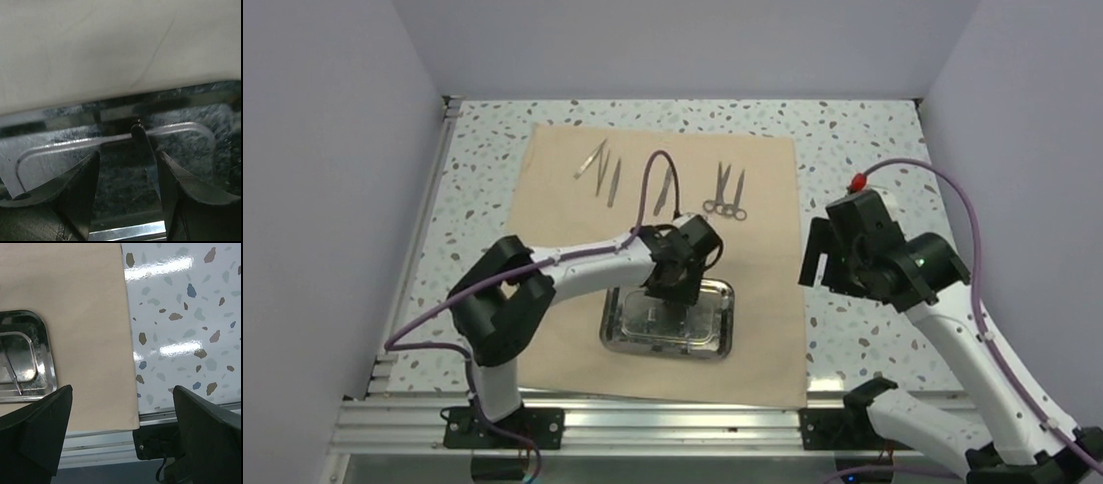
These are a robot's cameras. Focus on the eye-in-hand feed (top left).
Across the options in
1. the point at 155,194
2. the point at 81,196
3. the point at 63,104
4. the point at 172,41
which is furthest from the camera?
the point at 155,194

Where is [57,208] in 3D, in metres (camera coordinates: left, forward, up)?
(0.022, 0.070, -0.031)

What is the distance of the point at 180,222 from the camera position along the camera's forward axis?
71 mm

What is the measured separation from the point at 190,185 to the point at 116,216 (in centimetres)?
13.4

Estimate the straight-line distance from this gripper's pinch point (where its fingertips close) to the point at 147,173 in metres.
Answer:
0.035

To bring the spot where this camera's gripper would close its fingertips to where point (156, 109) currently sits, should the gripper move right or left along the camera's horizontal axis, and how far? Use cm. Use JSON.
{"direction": "right", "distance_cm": 2.1}

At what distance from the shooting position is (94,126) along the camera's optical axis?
15.3cm

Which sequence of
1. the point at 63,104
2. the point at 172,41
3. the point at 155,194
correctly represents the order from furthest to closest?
the point at 155,194 → the point at 63,104 → the point at 172,41

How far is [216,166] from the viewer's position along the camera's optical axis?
0.545 ft

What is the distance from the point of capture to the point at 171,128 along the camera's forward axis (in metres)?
0.152

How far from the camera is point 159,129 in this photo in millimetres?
153

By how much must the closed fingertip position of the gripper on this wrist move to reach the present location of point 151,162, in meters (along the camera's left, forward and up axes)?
(-0.020, 0.017, -0.011)

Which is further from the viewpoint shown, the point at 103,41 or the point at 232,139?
the point at 232,139

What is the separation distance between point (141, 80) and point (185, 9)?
52mm

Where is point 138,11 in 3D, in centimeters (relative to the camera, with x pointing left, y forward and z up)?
(-1.1, 12.0, 6.7)

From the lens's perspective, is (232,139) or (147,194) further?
(147,194)

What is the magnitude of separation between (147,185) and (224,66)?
118 mm

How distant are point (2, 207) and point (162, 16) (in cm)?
12.5

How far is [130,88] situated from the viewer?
14.0 centimetres

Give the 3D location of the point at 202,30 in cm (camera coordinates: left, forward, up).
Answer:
(-5.3, 12.3, 5.9)

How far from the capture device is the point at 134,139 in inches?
6.17

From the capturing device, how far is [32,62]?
13.6cm

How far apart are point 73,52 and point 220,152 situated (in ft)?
0.458

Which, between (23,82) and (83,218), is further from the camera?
(23,82)

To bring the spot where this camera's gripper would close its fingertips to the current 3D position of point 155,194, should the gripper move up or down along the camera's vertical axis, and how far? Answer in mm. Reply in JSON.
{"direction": "down", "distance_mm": 44}

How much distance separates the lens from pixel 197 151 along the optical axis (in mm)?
160
